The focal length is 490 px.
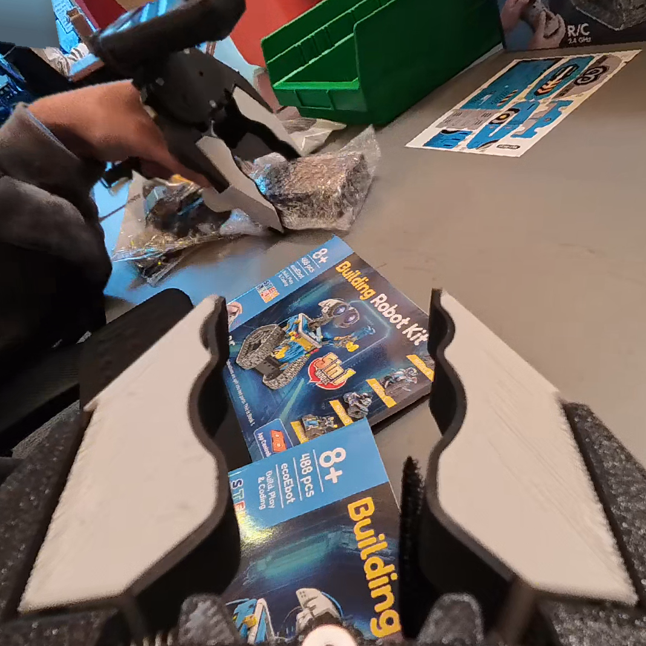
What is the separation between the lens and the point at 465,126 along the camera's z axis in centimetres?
46.2

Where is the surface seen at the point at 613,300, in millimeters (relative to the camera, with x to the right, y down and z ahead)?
(149, -11, 244)

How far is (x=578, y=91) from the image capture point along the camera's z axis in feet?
1.369

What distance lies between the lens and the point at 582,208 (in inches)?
12.03

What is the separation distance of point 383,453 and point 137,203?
54.5 centimetres

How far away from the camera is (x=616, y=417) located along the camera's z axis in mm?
198

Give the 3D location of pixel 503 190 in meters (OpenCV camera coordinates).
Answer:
(0.134, -0.096, 0.358)

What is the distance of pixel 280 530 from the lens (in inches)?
7.81

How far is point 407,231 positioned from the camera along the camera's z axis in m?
0.370

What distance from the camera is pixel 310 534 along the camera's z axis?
0.192 metres

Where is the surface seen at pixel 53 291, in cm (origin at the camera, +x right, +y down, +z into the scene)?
(-25.6, -2.8, 47.9)

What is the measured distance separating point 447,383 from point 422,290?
216mm

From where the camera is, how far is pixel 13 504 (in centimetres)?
7.3

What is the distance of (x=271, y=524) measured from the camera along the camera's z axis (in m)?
0.202

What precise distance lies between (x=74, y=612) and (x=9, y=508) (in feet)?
0.072
